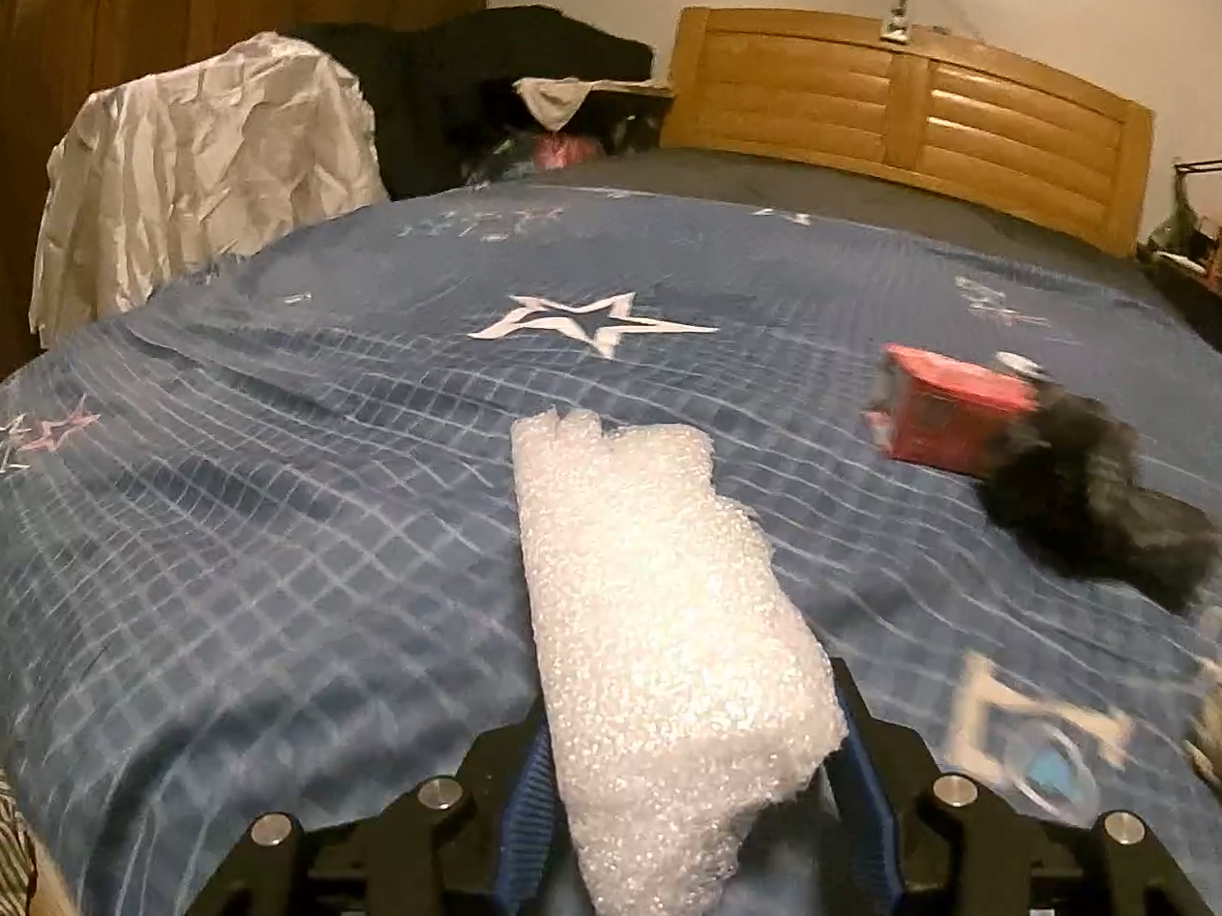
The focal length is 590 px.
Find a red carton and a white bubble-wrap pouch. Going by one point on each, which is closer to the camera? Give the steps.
Red carton: at (938, 411), depth ≈ 22.7 cm
White bubble-wrap pouch: at (692, 708), depth ≈ 8.8 cm
Comparison: 8.8 < 22.7
Answer: white bubble-wrap pouch
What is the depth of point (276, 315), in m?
0.339
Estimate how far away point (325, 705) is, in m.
0.112
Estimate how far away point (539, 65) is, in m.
1.242
